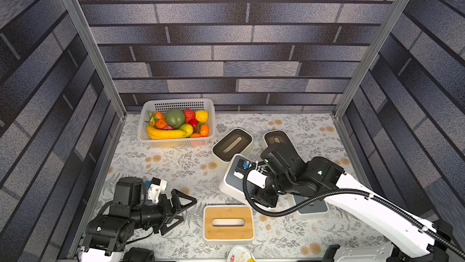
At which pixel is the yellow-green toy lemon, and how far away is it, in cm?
(187, 127), 106.1 cm
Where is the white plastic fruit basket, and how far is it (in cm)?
(164, 122), 110.0 cm
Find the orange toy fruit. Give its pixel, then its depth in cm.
(204, 129), 108.5 cm
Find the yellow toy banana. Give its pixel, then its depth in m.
(154, 133), 1.020 m
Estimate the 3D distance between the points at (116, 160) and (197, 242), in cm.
52.8
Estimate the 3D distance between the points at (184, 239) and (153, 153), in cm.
42.1
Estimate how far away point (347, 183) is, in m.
0.466
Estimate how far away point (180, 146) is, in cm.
107.9
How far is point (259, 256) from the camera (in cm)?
79.3
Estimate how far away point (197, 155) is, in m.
1.060
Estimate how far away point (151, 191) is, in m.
0.660
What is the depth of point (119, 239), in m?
0.470
